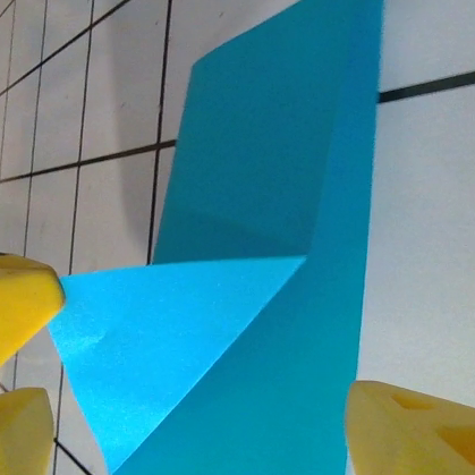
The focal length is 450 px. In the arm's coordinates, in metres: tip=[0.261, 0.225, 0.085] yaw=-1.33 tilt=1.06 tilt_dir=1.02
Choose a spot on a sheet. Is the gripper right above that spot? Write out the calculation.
Sheet: at (277, 193)
Spot straight below the gripper: (380, 381)
Error right in the image ≈ -0.024 m
Error up in the image ≈ 0.065 m
Image right, in the arm's axes = (cos(yaw), sin(yaw)) = (cos(-1.33), sin(-1.33)) = (0.238, -0.971)
Image up, in the arm's axes = (-sin(yaw), cos(yaw)) = (0.971, 0.238)
Move = error right × image right + error up × image up = -0.024 × (0.238, -0.971) + 0.065 × (0.971, 0.238) = (0.057, 0.039) m
Target = tip + move = (0.261, 0.225) + (0.057, 0.039) = (0.318, 0.264) m
Length of the move = √(0.057² + 0.039²) = 0.069 m
Lined up (within 0.02 m)? 0.069 ≥ 0.02, so no
